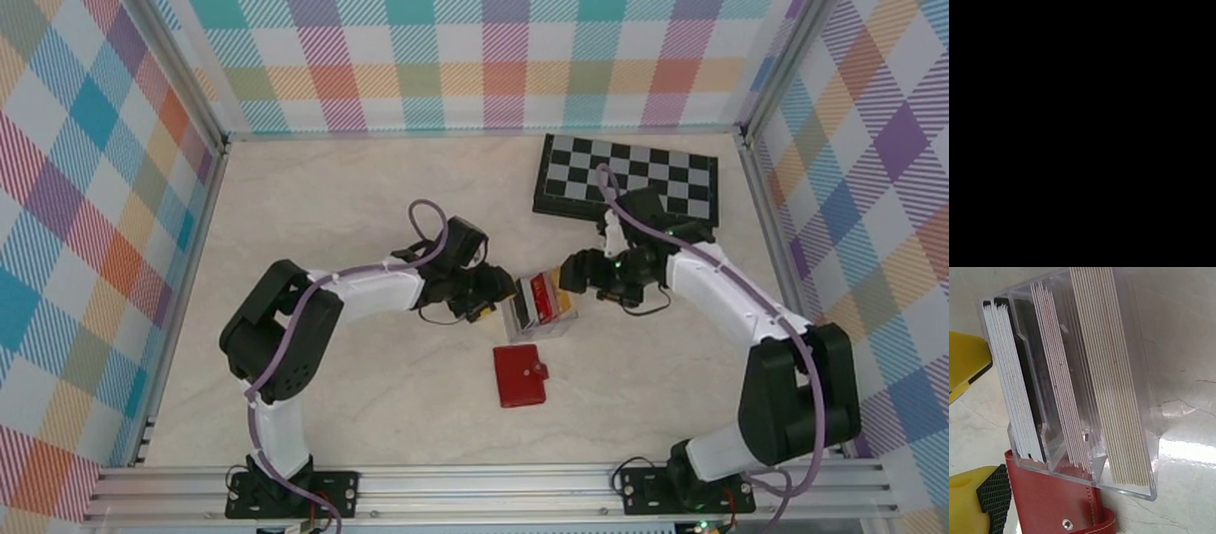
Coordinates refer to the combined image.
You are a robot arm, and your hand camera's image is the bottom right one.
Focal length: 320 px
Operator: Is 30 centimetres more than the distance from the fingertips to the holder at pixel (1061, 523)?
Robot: yes
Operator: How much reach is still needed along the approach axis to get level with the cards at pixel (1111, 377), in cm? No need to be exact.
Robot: 3 centimetres or so.
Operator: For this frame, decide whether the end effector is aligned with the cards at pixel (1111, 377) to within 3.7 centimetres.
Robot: yes
